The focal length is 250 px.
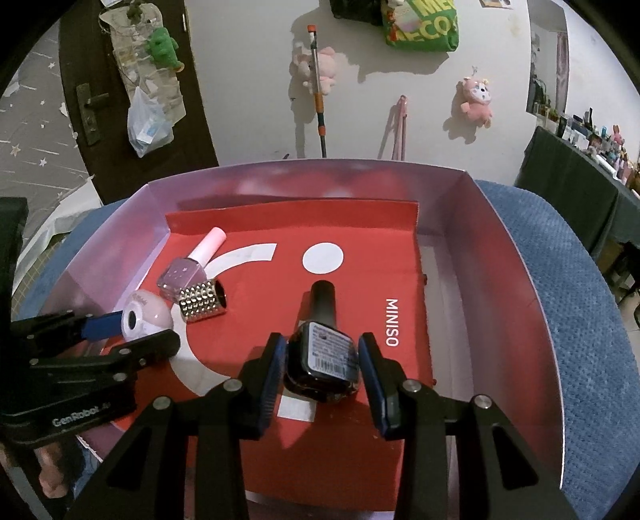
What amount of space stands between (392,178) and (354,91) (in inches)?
43.34

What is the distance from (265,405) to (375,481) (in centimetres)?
7.5

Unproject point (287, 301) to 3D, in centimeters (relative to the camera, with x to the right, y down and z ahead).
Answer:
(-2.4, 1.7, 17.2)

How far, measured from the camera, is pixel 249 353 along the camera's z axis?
0.147 meters

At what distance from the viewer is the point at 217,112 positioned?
1068mm

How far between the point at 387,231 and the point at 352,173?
5.8cm

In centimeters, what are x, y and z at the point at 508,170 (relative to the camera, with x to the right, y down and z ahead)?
(106.1, -60.8, 98.8)

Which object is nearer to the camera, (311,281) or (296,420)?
(296,420)

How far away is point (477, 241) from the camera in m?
0.136

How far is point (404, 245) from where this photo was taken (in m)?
0.191

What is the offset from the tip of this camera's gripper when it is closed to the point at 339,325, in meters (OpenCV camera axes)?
(0.011, -0.006, 0.025)

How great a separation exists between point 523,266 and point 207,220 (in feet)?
0.838

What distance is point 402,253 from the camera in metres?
0.186

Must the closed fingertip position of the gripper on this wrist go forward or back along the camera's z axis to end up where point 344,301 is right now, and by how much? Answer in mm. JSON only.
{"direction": "forward", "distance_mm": 37}

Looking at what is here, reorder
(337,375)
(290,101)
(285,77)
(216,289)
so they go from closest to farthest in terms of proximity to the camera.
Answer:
(337,375), (216,289), (285,77), (290,101)

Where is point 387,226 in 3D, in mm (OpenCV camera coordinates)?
(56, -44, 201)

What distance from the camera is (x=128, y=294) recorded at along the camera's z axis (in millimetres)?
190

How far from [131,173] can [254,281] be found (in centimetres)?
96.9

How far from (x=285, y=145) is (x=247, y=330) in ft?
4.279

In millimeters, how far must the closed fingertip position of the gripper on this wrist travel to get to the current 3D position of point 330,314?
19

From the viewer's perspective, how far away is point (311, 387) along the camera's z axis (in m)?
0.102

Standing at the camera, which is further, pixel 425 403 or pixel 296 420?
pixel 296 420

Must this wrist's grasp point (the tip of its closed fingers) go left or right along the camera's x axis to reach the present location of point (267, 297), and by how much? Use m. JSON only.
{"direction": "left", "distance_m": 0.040}

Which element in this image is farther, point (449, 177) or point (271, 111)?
point (271, 111)

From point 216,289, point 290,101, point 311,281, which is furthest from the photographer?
point 290,101

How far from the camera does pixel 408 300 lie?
0.522ft

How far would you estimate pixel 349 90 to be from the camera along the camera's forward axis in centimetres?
91.1
